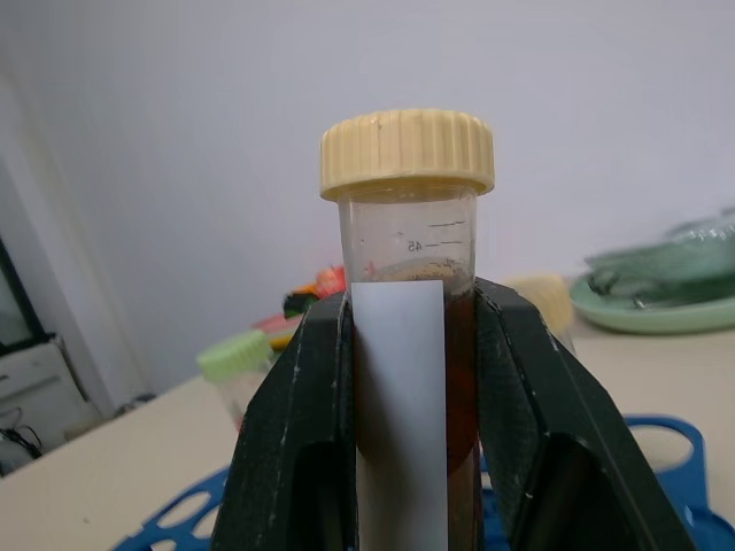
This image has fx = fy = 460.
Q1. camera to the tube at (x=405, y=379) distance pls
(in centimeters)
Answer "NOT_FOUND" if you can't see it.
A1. Around 7.5cm.

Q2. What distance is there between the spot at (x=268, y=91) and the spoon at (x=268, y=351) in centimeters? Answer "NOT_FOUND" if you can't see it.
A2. NOT_FOUND

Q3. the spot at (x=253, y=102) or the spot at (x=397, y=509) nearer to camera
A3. The spot at (x=397, y=509).

